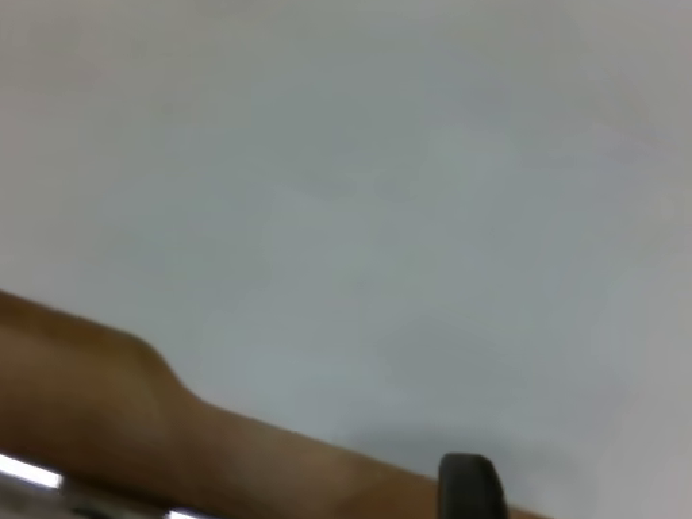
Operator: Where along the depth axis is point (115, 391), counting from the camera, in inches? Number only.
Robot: 19.6
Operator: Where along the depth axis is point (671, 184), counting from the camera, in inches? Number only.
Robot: 21.0
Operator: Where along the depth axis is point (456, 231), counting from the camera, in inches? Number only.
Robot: 20.5
